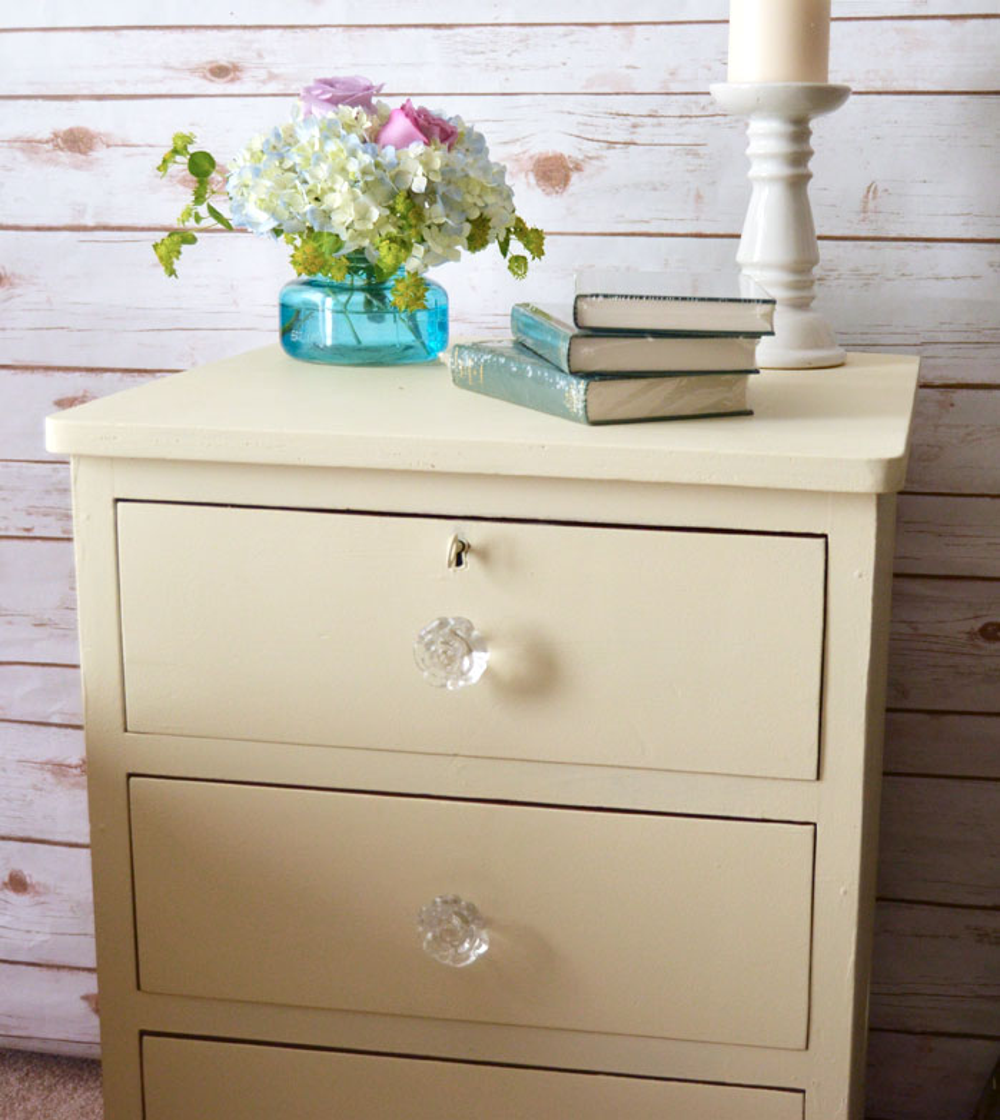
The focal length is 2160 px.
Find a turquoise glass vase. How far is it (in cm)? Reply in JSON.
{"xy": [359, 322], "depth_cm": 139.2}
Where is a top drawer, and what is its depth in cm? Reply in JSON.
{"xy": [531, 605], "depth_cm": 118.5}
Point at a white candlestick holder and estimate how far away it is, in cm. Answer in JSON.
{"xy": [784, 213], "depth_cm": 141.0}
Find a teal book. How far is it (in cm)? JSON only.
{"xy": [592, 389], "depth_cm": 118.1}
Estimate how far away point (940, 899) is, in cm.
166.9
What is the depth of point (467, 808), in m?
1.220
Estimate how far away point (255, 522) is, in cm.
120.7
